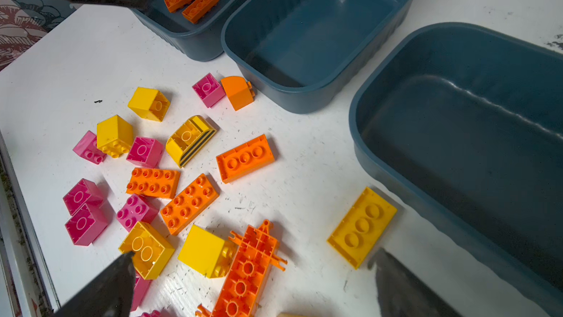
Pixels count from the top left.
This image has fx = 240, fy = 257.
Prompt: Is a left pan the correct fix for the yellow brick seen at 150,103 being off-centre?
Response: yes

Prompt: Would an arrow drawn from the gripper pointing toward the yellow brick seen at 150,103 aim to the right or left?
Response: left

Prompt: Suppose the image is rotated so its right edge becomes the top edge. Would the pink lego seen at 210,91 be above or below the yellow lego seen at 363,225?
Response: below

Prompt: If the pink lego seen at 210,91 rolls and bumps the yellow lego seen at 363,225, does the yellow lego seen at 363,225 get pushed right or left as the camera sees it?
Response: right

